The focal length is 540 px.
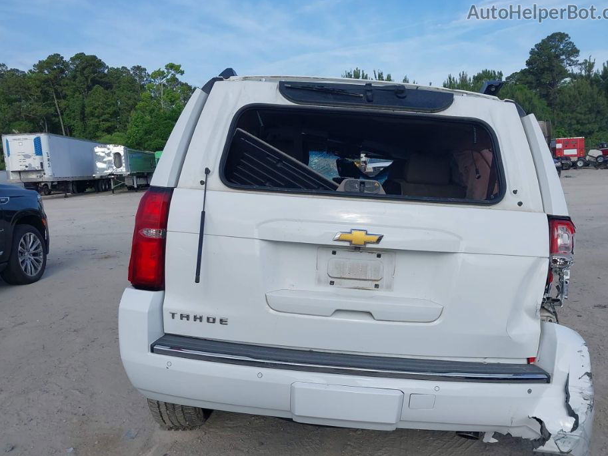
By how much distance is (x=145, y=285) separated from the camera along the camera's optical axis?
8.75ft

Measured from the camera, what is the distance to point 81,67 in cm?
7197

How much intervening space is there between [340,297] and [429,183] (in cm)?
142

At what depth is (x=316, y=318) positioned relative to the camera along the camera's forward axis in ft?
8.35

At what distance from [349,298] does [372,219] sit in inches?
15.3

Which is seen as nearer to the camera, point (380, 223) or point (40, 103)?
point (380, 223)

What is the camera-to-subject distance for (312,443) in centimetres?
329

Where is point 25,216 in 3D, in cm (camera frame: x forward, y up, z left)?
(747, 15, 380)

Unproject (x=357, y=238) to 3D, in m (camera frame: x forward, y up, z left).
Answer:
(2.48, -0.05, -0.25)

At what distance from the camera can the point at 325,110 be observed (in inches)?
109

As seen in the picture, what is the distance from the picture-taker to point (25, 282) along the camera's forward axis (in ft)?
24.2

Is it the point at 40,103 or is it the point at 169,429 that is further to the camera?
the point at 40,103

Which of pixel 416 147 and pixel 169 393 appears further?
pixel 416 147

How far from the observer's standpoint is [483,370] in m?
2.42

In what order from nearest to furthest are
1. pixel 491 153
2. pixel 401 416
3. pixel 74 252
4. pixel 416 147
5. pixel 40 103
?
pixel 401 416
pixel 491 153
pixel 416 147
pixel 74 252
pixel 40 103

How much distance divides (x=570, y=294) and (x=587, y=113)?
73.1 m

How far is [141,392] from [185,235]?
2.73 ft

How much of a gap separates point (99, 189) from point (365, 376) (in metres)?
35.0

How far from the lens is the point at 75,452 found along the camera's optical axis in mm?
3224

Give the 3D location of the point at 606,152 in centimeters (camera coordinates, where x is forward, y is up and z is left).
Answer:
(3954, 564, -2262)

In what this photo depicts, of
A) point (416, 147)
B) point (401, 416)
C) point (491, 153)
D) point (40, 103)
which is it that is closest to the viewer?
point (401, 416)

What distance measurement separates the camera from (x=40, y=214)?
7.83 metres

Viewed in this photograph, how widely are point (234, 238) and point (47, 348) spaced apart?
3.25m
